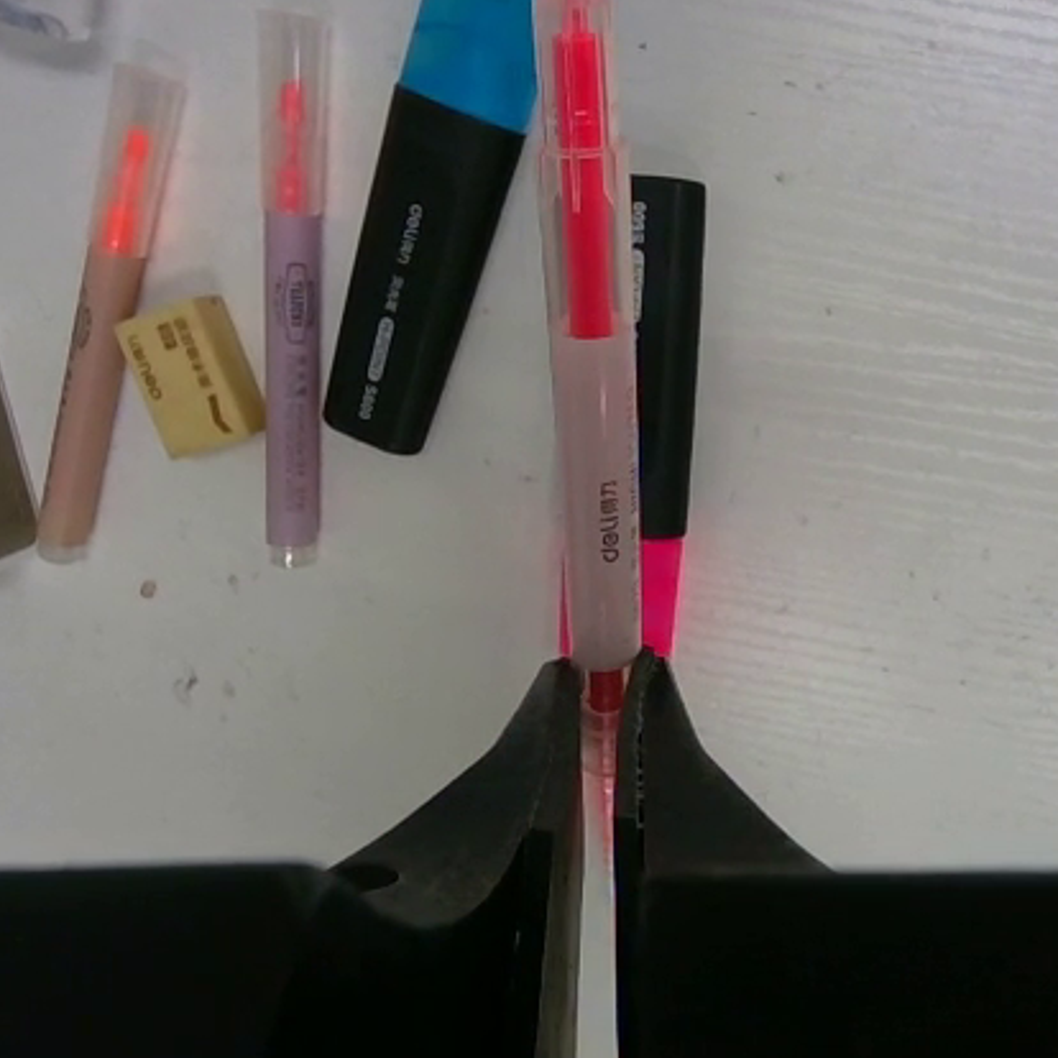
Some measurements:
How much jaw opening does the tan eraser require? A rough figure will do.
Approx. 24 mm.
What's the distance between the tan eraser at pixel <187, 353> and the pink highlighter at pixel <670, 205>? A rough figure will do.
Approx. 111 mm.
